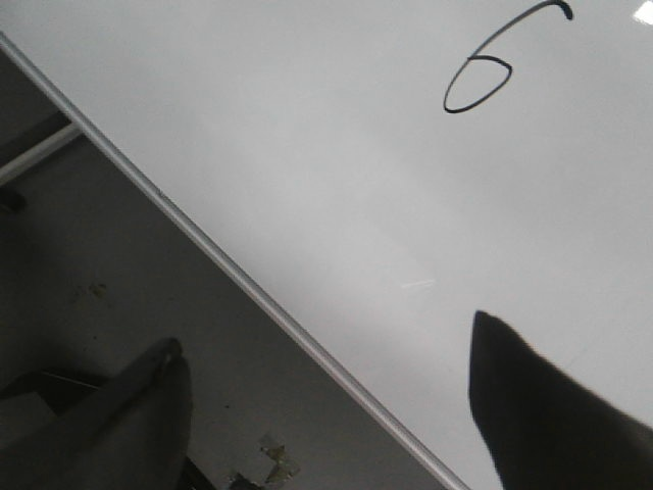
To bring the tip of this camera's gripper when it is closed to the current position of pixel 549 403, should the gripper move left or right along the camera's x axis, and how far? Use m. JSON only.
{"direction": "right", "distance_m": 0.033}

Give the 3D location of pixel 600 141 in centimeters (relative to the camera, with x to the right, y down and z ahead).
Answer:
(15.7, -5.2, 28.7)

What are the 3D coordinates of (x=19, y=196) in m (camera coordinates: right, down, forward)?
(-0.737, -0.089, 1.231)

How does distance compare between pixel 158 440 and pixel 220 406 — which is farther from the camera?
pixel 220 406

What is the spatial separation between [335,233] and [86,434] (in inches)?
13.02

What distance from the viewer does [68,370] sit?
1.08 metres

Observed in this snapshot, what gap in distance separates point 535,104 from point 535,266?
102 mm

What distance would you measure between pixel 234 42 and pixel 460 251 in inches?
9.32

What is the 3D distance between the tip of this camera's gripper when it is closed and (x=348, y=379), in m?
0.34

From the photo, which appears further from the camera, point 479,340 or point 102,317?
point 102,317

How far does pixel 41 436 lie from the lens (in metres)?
0.07

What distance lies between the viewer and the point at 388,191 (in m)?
0.36

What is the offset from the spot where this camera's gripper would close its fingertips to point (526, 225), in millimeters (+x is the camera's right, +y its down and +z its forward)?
(127, -37, 205)

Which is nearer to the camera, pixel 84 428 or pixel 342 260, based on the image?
pixel 84 428

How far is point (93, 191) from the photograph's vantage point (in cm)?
124.6

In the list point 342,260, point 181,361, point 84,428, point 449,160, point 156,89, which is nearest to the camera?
point 84,428

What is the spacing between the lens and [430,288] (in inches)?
14.64

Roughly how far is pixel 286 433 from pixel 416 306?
0.79 meters

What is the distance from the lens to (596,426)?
7.4 centimetres

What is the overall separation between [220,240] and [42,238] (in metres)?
0.92

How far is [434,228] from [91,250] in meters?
1.05

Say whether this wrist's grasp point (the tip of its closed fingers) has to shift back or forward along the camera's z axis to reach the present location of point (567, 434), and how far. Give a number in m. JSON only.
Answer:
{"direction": "back", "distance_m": 0.042}

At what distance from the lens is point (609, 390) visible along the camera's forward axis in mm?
325

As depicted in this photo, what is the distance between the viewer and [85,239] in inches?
47.34

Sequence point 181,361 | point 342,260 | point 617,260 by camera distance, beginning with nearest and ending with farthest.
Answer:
point 181,361 → point 617,260 → point 342,260

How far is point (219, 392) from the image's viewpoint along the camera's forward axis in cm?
109.3

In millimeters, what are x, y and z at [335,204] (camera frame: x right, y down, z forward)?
(9, -22, 393)
